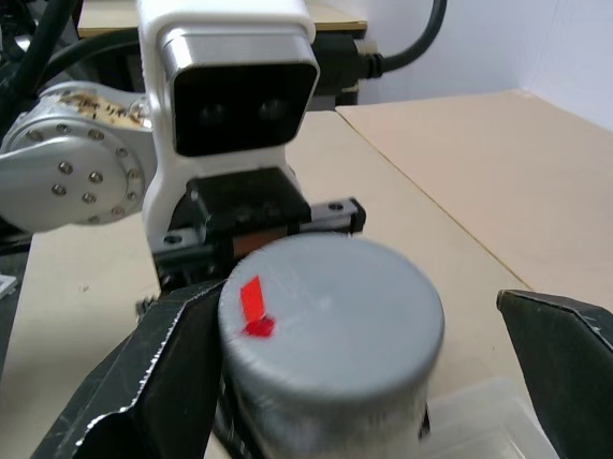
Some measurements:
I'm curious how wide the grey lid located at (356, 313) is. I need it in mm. 45
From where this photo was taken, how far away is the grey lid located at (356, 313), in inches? 3.4
